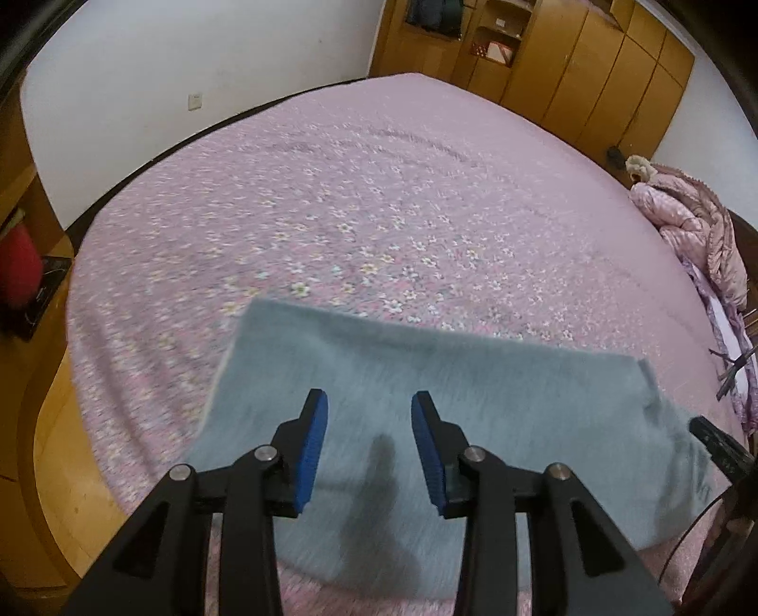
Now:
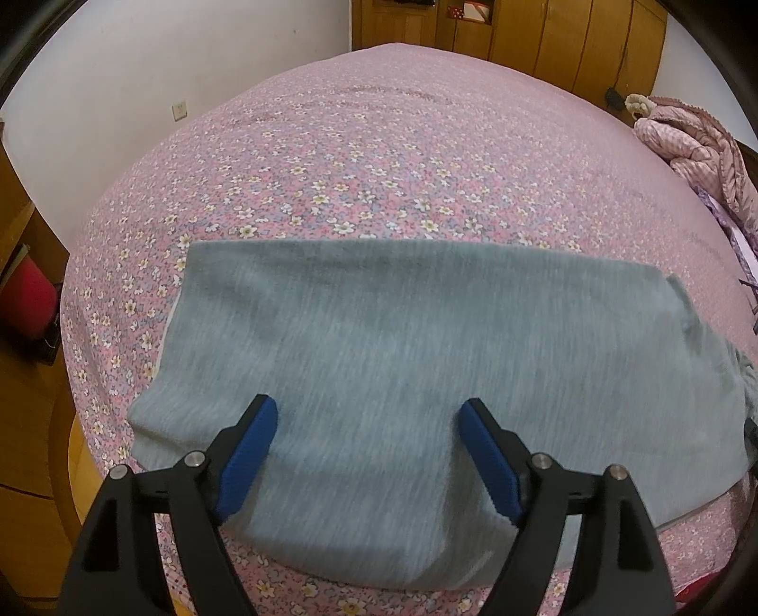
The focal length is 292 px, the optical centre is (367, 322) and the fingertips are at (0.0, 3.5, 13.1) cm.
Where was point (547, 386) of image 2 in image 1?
[537, 450]
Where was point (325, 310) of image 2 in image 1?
[378, 381]
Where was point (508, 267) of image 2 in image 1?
[520, 358]
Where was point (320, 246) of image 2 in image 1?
[380, 327]
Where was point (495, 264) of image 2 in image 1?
[512, 355]
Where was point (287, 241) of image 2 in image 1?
[348, 315]
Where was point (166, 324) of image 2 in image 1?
[215, 371]
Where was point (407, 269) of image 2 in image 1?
[447, 356]
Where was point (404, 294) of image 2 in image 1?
[442, 375]
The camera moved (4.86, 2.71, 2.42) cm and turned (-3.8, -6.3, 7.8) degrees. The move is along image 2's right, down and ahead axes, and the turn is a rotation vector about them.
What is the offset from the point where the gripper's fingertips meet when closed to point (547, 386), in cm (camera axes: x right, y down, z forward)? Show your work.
Same point in image 1: (537, 450)
Lens distortion: too large to triangulate
Depth by eye ≈ 11.8 cm
Right of the camera ≈ 8.6 cm
Down from the camera ≈ 3.0 cm
Offset = (right, down, depth) - fingertips = (8.6, 3.0, 11.8) - (0.0, 3.5, 13.1) = (8.6, -0.5, -1.3) cm
Between the fingers? no
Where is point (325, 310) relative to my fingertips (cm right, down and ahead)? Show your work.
Same point in image 1: (378, 381)
Lens distortion: small
Corrected for the turn = (378, 381) rotated by (3.8, 6.3, -7.8) degrees = (417, 357)
Parallax in x = 417 - 325 = 92 px
Pixels from centre = 417 - 367 = 50 px
Depth = (focal length × move right - pixels from centre × move ahead) / parallax = (292 × 4.86 - 50 × 2.42) / 92 = (1419.12 - 121) / 92 = 1298.12 / 92 = 14.1 cm
Right of the camera = (x - centre x) × depth / focal length = (325 - 367) × 14.1 / 292 = -2.0 cm
Down from the camera = (y - centre y) × depth / focal length = (310 - 322) × 14.1 / 292 = -0.6 cm
Offset = (right, down, depth) - fingertips = (-2.0, -0.6, 14.1) - (0.0, 3.5, 13.1) = (-2.0, -4.1, 1.0) cm
Between the fingers? no
